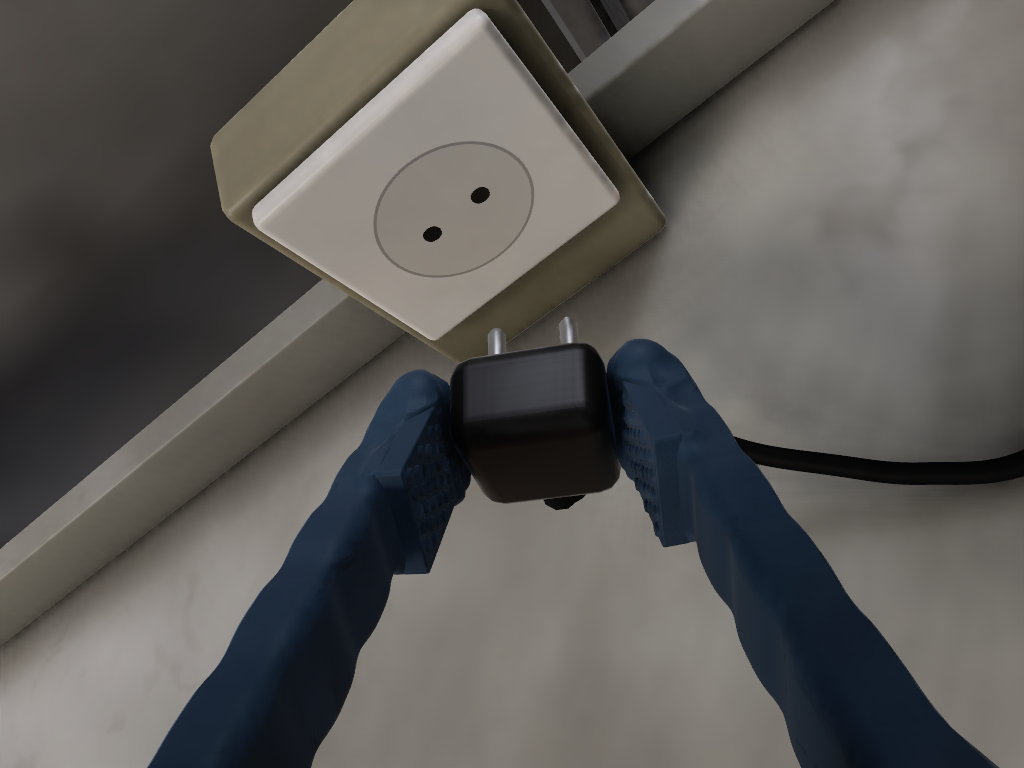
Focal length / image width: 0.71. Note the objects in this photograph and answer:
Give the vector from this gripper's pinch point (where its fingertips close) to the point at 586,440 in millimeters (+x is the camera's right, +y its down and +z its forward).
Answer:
(10, 4, -19)

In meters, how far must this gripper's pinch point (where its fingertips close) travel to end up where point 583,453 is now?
0.018

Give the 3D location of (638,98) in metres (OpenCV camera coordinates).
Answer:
(0.047, -0.107, 0.275)

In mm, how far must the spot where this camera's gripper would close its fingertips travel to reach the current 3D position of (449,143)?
82

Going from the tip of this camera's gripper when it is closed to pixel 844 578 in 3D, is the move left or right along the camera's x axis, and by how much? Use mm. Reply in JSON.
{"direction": "right", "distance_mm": 87}

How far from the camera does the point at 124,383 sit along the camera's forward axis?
1.096 m

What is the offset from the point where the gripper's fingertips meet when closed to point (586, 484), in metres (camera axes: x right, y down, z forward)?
(0.012, 0.016, 0.000)

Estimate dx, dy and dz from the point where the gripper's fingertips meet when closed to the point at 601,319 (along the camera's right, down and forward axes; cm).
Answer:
(2.8, -3.3, 10.3)

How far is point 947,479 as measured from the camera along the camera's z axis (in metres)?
0.192

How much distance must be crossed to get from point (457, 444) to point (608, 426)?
1.30 inches

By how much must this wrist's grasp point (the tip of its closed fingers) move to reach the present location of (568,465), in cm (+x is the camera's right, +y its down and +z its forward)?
(0.7, 1.0, -0.9)

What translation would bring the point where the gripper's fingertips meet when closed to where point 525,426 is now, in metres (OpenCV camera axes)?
(-0.003, 0.001, -0.020)

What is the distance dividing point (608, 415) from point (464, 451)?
0.032 meters

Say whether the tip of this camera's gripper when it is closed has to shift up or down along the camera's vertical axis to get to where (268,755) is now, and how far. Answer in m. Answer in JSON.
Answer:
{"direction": "down", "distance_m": 0.040}

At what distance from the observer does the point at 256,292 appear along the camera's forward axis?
1049 millimetres

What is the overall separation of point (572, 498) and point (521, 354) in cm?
5.2

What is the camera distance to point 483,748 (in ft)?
0.801

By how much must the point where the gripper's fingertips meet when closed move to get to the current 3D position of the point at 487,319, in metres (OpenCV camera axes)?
(-0.015, -0.033, 0.104)

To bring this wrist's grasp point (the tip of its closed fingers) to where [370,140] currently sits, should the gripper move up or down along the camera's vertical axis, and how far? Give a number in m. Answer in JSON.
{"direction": "up", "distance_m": 0.073}

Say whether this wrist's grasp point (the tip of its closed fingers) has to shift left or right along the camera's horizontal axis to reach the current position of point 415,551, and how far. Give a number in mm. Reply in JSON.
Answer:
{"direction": "left", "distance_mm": 25}
